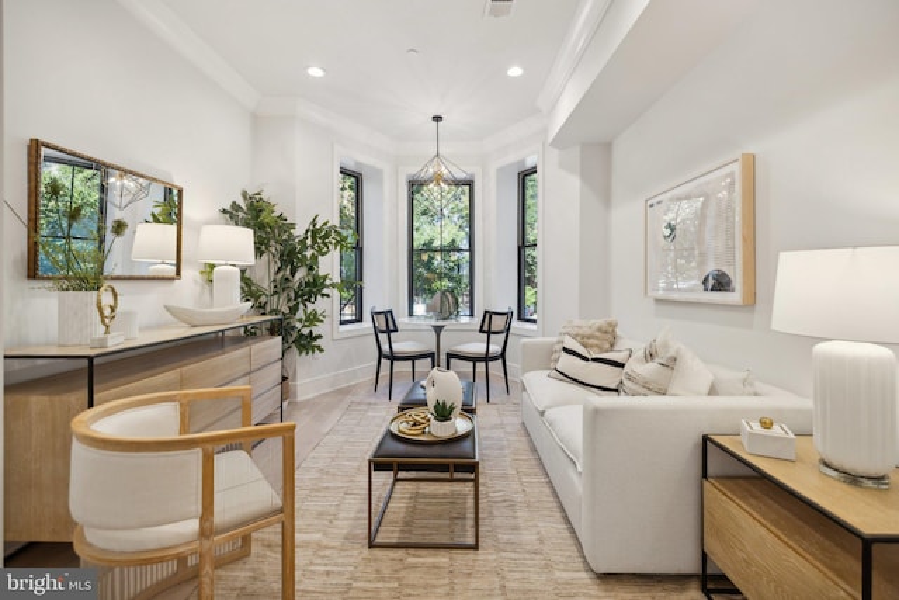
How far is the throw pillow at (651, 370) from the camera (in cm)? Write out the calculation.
Endpoints: (654, 338), (654, 395)
True span ~ 29.5 cm
Apparent span = 395 - 338 = 57 px
Focal length ~ 430 px
Distance = focal length * true span / apparent span = 430 * 29.5 / 57 = 222.5 cm
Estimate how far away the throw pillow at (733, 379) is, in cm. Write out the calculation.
Endpoints: (709, 392), (757, 392)
True span ~ 22.3 cm
Apparent span = 757 - 709 = 48 px
Distance = focal length * true span / apparent span = 430 * 22.3 / 48 = 199.8 cm
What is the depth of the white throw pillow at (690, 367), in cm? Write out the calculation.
Endpoints: (679, 344), (679, 396)
True span ~ 24.8 cm
Apparent span = 396 - 344 = 52 px
Distance = focal length * true span / apparent span = 430 * 24.8 / 52 = 205.1 cm
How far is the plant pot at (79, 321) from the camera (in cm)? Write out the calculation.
Endpoints: (79, 291), (79, 345)
True span ~ 24.9 cm
Apparent span = 345 - 291 = 54 px
Distance = focal length * true span / apparent span = 430 * 24.9 / 54 = 198.3 cm
